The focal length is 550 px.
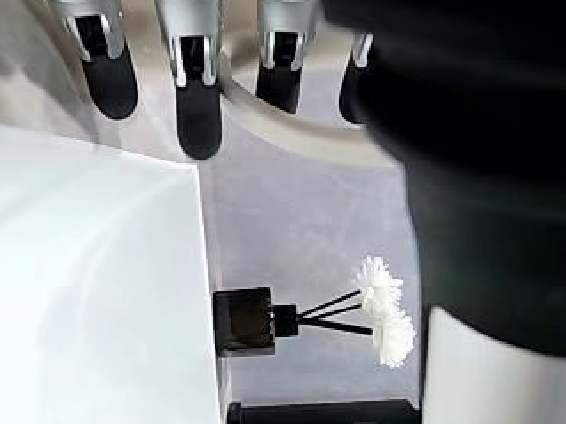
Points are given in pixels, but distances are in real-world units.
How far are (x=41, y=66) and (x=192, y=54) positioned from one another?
0.120ft

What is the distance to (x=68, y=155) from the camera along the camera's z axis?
0.151 m

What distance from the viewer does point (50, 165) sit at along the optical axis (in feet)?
0.460

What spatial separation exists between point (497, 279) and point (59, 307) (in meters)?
0.136

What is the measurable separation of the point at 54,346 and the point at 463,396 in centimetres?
12.3

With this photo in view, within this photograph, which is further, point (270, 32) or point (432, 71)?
point (270, 32)

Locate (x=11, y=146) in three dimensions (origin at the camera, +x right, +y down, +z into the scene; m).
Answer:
(-0.058, -0.014, 0.117)

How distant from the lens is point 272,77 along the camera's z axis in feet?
0.489

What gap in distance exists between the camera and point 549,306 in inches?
2.80

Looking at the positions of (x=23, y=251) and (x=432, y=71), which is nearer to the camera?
(x=432, y=71)

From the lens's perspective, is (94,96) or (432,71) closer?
(432,71)

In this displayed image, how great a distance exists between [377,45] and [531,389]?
55mm

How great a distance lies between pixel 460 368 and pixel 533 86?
0.158 ft

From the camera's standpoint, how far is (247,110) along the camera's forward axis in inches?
6.04

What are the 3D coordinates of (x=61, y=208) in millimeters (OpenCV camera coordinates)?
(-63, -1, 153)

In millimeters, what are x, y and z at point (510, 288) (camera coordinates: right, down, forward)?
(29, 10, 72)

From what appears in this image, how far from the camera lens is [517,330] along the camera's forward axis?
76 mm

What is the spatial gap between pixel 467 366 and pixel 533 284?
0.021 metres

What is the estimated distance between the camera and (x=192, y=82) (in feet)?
0.490

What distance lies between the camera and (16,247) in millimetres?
130

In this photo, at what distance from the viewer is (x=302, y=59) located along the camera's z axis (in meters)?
0.146
